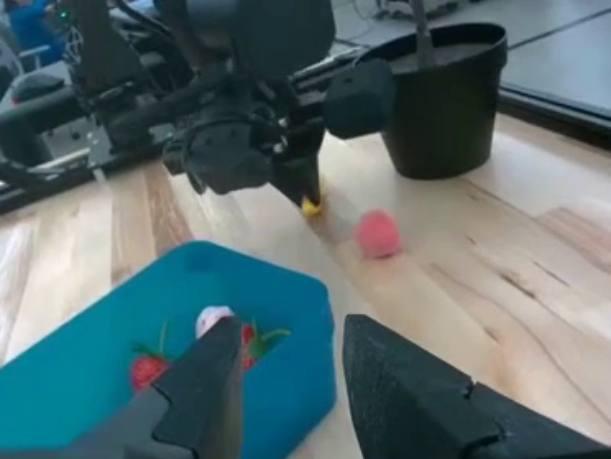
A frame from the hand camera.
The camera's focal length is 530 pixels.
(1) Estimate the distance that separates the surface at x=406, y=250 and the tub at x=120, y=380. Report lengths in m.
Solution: Close to 0.21 metres.
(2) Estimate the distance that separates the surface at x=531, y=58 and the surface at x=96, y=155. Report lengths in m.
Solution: Close to 2.98 metres.
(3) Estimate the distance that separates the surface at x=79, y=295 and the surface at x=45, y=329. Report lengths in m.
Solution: Close to 0.05 metres.
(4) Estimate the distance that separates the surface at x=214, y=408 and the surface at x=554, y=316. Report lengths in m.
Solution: Close to 0.28 metres.
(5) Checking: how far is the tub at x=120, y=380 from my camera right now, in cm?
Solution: I'd estimate 31 centimetres.
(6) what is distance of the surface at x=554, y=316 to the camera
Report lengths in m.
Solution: Around 0.30 metres.
